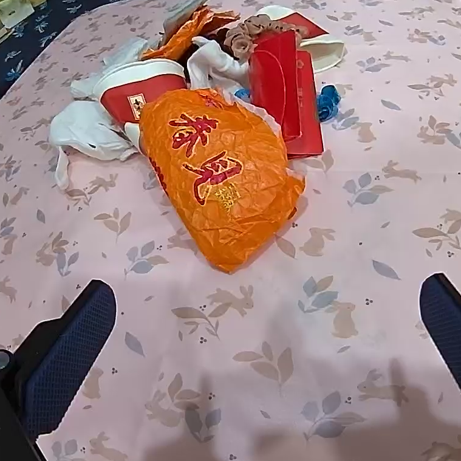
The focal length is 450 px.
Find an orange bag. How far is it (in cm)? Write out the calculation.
Location: (218, 160)
Edge pixels: (169, 199), (277, 134)
Size in the image = √((277 - 169)² + (199 - 134)²) = 126 px
Actual size ≈ 9.3 cm
Distance = focal length × actual size / size in the image = 450 × 9.3 / 126 = 33.2 cm
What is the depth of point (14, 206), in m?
0.41
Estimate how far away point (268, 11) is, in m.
0.47
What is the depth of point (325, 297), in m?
0.28
